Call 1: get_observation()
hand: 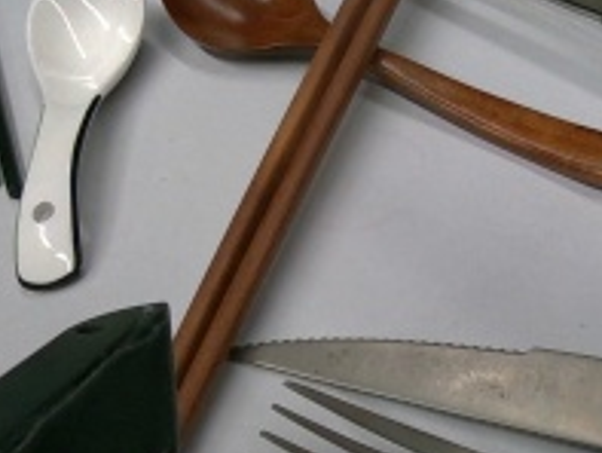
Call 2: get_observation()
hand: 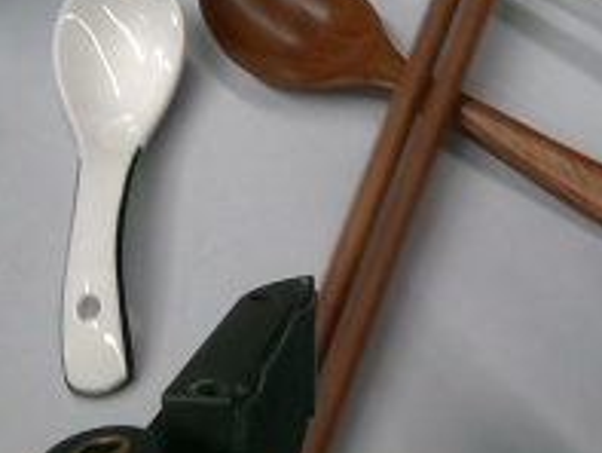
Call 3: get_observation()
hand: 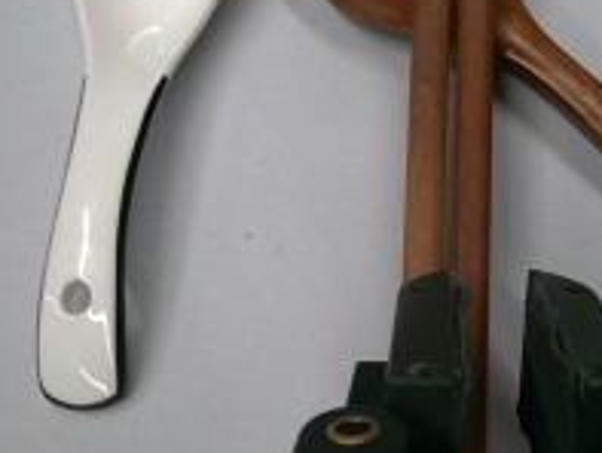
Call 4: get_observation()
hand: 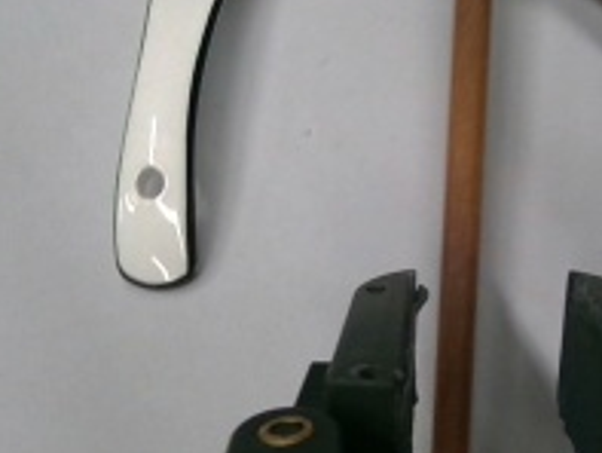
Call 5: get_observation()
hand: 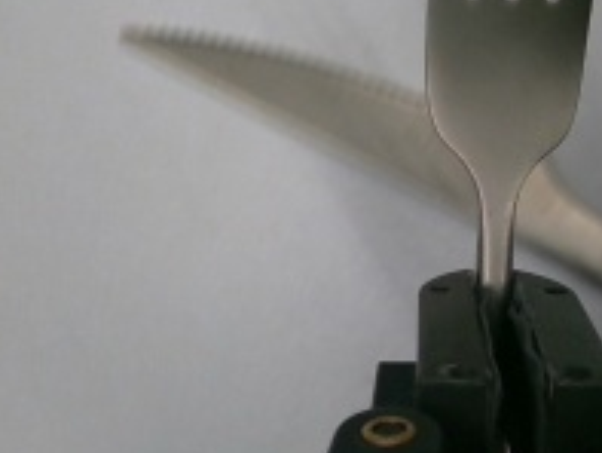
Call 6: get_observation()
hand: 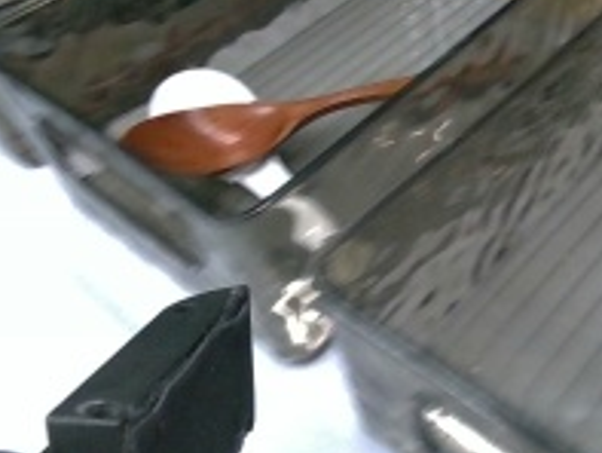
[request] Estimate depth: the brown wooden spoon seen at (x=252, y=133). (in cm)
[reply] Around 28.0 cm
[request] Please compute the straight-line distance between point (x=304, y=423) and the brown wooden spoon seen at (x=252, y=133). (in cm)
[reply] Around 12.2 cm
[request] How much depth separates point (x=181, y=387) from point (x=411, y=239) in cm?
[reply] Around 11.4 cm
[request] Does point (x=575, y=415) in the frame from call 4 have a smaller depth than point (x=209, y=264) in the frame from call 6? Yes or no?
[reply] Yes
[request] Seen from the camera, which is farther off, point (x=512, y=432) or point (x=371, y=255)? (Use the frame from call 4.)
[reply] Point (x=371, y=255)
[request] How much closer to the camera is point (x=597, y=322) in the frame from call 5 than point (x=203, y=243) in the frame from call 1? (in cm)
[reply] 6.1 cm
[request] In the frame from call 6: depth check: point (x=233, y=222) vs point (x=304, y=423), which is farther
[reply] Point (x=304, y=423)
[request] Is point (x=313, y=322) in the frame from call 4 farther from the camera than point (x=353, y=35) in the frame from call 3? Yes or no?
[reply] No
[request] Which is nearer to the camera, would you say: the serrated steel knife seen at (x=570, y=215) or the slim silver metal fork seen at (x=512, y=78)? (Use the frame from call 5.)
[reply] The slim silver metal fork
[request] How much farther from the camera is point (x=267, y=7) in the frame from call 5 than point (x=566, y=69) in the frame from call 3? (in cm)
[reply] 2.9 cm
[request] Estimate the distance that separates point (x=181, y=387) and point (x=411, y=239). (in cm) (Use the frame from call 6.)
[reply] Around 12.2 cm
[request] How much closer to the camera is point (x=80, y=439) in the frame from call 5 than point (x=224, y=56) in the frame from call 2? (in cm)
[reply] 7.9 cm
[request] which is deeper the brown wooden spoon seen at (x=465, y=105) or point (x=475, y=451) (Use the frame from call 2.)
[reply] The brown wooden spoon seen at (x=465, y=105)
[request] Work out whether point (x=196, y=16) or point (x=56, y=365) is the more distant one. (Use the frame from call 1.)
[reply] Point (x=196, y=16)
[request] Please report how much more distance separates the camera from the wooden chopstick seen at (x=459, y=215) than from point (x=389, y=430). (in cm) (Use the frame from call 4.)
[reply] Around 5.6 cm
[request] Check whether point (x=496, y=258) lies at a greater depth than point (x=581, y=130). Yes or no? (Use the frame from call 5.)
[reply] No
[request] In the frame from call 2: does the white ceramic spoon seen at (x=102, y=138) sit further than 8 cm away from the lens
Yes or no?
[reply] Yes
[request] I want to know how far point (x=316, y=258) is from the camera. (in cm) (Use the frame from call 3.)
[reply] Around 13.5 cm
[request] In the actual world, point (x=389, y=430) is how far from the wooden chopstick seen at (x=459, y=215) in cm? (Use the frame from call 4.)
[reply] Around 6.4 cm
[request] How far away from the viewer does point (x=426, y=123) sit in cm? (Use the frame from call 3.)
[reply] Around 10.5 cm
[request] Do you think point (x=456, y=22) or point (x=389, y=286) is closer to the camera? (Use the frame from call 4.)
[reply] Point (x=389, y=286)
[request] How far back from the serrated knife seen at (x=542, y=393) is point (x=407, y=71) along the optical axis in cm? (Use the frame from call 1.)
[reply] Around 7.1 cm
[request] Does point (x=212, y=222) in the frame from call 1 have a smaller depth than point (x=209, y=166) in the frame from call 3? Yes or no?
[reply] No
